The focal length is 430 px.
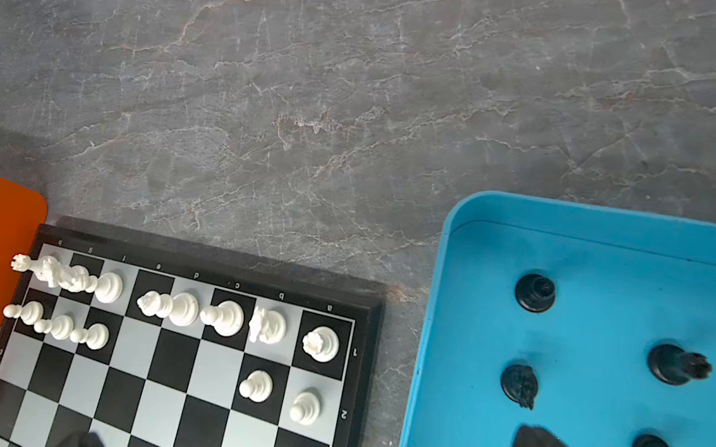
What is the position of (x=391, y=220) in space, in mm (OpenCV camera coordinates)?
(20, -2, 279)

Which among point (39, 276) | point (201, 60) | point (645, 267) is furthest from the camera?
point (201, 60)

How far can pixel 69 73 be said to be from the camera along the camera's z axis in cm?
36.9

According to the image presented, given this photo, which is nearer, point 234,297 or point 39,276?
point 234,297

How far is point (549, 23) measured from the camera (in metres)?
0.295

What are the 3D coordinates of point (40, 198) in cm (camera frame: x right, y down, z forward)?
(-27.1, -2.0, 33.1)

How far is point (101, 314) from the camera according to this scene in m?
0.282

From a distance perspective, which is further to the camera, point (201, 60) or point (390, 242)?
point (201, 60)

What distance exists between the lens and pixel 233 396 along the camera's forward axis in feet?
0.826

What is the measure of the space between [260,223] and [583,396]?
0.210 meters

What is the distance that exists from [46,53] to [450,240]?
418mm

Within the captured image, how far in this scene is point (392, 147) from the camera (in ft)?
0.959

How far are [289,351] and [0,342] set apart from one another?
23.1 centimetres

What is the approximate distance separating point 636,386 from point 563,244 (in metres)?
0.072

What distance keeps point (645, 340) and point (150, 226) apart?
12.51 inches

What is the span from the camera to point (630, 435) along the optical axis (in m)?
0.229

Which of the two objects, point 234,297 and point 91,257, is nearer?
point 234,297

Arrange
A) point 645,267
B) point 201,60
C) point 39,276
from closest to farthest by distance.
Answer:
point 645,267 < point 39,276 < point 201,60

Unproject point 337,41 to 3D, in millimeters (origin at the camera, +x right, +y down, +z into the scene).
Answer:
(-17, -131, 322)

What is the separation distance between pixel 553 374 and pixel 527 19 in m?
0.211

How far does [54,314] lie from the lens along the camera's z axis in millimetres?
289

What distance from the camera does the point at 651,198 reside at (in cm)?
25.7

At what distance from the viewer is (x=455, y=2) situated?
12.25 inches
